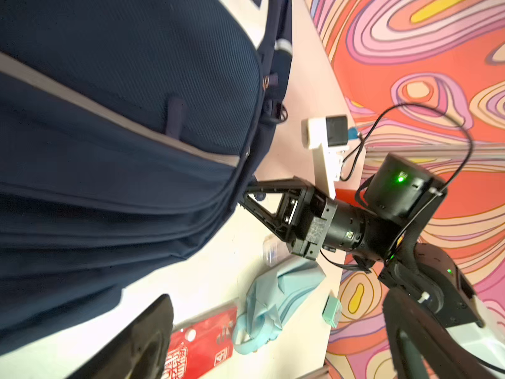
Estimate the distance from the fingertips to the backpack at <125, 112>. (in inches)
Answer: From the fingertips, the distance to the backpack at <125, 112> comes to 5.2 in.
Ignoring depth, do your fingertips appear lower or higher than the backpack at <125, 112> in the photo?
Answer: The fingertips are lower in the photo.
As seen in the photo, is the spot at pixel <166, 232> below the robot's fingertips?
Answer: No.
